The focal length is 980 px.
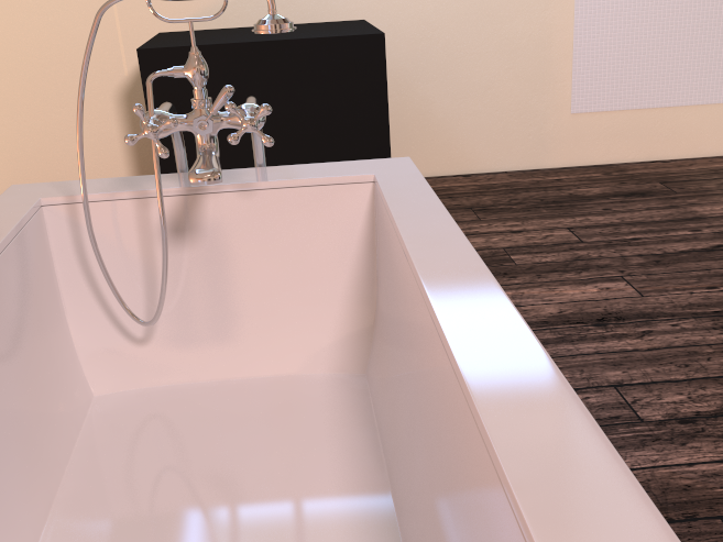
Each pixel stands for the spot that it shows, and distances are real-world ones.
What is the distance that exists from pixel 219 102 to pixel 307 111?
2.02 m

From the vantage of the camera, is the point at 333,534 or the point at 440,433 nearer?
the point at 440,433

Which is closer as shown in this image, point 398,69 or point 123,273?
point 123,273

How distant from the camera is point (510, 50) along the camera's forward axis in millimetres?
4728

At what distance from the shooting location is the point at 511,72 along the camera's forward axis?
476 cm

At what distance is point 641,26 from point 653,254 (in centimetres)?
169

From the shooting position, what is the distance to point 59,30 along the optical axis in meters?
4.52

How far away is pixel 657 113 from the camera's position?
4887 mm

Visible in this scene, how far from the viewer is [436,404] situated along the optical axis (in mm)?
1161

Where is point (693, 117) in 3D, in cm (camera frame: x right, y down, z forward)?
(164, -75, 491)

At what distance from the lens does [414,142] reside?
15.8 feet

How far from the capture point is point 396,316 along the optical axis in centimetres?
158

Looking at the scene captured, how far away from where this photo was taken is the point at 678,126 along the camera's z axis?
16.1 ft

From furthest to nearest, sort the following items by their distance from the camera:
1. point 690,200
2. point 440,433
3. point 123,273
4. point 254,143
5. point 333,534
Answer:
1. point 690,200
2. point 254,143
3. point 123,273
4. point 333,534
5. point 440,433

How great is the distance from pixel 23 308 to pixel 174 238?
0.35 metres

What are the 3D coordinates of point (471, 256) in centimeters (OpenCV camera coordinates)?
(15, -2, 133)

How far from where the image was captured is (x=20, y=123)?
4.63m

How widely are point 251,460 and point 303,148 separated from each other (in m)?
2.22

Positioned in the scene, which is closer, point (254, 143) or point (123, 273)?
point (123, 273)

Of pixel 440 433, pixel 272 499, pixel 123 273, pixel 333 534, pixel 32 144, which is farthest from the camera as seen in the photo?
pixel 32 144

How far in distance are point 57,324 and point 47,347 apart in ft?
0.34

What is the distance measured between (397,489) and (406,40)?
139 inches

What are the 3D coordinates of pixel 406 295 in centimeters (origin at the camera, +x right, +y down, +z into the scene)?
(7, 4, 142)
